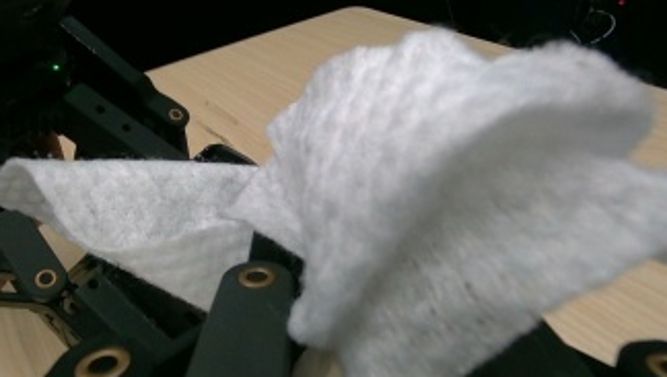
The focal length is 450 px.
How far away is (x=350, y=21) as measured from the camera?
599mm

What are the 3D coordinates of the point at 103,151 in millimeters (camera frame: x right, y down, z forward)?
(-78, -13, 145)

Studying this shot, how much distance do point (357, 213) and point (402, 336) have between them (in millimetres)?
18

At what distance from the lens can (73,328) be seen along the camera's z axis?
11.8cm

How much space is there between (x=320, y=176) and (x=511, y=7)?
169.3 centimetres

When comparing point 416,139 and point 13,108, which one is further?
point 13,108

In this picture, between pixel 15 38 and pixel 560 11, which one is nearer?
pixel 15 38

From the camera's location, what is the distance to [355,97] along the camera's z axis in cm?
7.1

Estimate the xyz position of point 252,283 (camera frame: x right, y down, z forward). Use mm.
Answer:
(-14, 16, 76)

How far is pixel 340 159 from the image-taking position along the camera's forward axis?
2.75 inches

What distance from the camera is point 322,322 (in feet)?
0.220

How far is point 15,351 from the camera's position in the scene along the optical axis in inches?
8.55

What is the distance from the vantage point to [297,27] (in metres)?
0.590

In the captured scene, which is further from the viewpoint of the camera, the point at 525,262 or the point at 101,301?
the point at 101,301

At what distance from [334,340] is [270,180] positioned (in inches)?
1.33

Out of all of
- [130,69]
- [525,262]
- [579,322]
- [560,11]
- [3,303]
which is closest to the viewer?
[525,262]

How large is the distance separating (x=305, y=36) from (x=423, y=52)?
527 millimetres

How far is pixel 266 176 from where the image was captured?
89 millimetres

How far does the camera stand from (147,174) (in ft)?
0.330

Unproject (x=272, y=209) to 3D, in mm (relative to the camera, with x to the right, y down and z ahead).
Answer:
(-12, 4, 86)

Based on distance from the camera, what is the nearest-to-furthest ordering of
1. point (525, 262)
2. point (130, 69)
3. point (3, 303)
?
point (525, 262), point (3, 303), point (130, 69)

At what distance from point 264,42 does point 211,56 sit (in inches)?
2.83

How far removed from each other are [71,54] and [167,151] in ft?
0.157
